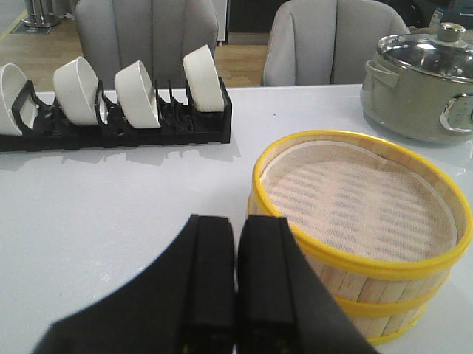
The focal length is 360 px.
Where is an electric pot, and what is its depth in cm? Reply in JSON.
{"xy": [417, 84], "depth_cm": 63.8}
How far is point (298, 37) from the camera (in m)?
0.979
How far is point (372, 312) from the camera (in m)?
0.334
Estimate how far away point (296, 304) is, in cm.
7.5
